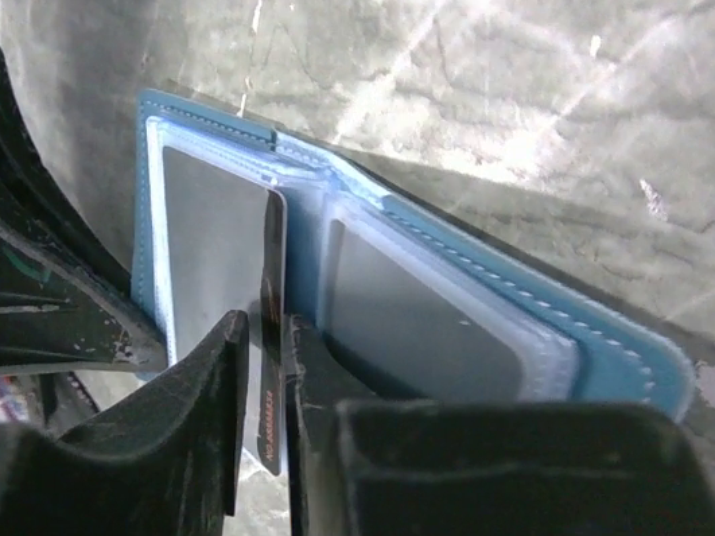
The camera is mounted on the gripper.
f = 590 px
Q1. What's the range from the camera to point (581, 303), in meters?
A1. I'd say 0.101 meters.

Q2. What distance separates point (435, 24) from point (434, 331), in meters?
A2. Best guess: 0.057 meters.

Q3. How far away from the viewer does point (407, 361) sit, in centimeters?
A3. The camera is 12.3 centimeters from point (407, 361).

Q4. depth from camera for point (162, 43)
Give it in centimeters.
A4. About 16.4 centimeters.

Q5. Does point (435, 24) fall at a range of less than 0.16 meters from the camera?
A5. yes

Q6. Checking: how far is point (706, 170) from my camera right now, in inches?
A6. Around 3.4 inches.

